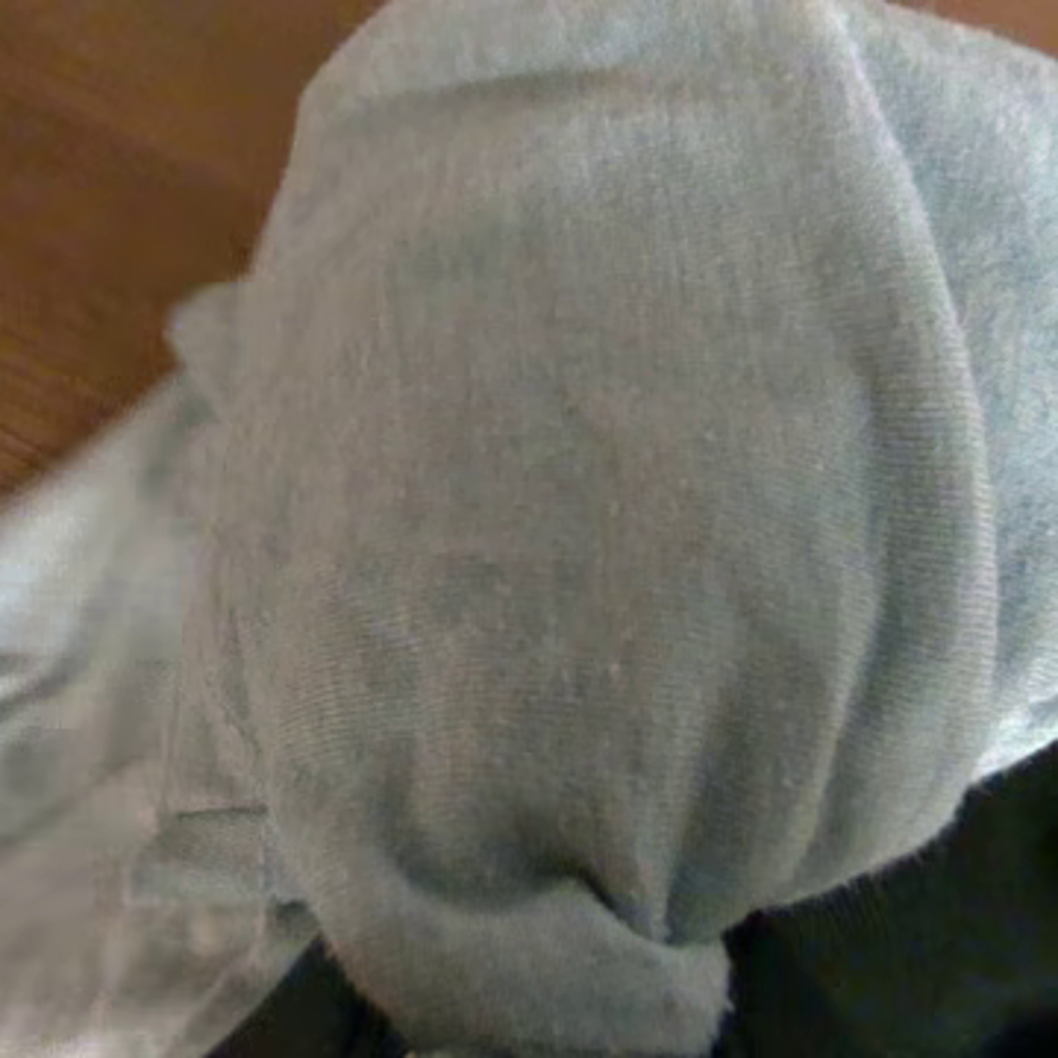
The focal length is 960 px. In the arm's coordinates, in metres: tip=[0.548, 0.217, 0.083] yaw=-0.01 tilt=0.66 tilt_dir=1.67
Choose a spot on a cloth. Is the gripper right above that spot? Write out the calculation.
Cloth: at (783, 357)
Spot straight below the gripper: (551, 868)
Gap right in the picture ≈ 0.022 m
Gap up in the picture ≈ 0.050 m
Picture right, in the arm's axes = (cos(yaw), sin(yaw)) = (cos(-0.01), sin(-0.01)) = (1.000, -0.010)
Picture up, in the arm's axes = (-sin(yaw), cos(yaw)) = (0.010, 1.000)
Move = gap right * picture right + gap up * picture up = 0.022 * (1.000, -0.010) + 0.050 * (0.010, 1.000) = (0.022, 0.050) m
Goal = tip + move = (0.548, 0.217) + (0.022, 0.050) = (0.570, 0.267) m
Distance to move = sqrt(0.022^2 + 0.050^2) = 0.055 m
Lined up (within 0.02 m)? 0.055 >= 0.02, so no
